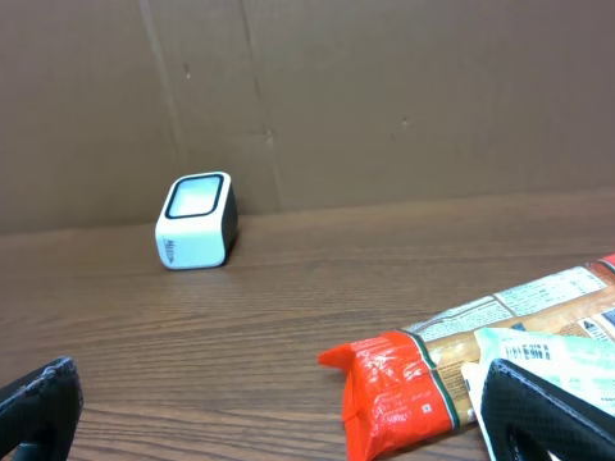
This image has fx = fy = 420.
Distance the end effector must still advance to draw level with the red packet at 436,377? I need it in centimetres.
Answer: about 14 cm
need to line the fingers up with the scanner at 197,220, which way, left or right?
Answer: left
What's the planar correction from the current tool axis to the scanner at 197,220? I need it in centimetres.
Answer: left 10 cm / down 13 cm
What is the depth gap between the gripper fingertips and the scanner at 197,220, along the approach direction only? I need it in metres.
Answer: about 0.40 m
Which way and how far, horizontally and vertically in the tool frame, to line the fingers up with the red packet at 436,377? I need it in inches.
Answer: right 4 in / down 5 in
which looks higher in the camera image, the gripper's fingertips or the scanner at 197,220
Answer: the scanner at 197,220
